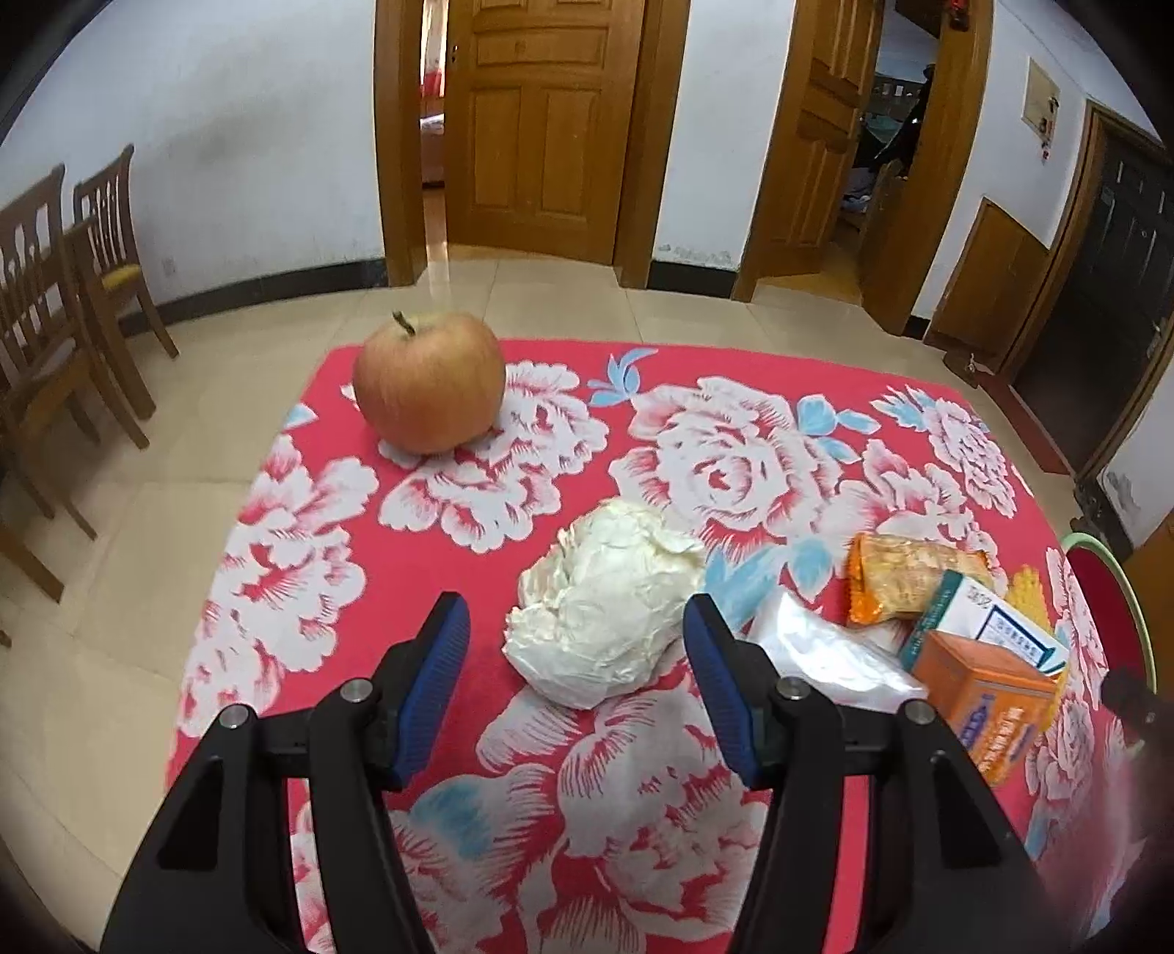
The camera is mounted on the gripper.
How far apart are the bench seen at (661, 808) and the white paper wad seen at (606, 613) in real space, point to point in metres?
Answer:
about 0.071 metres
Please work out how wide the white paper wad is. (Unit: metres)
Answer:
about 0.047 metres
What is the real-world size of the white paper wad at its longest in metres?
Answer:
about 0.067 metres
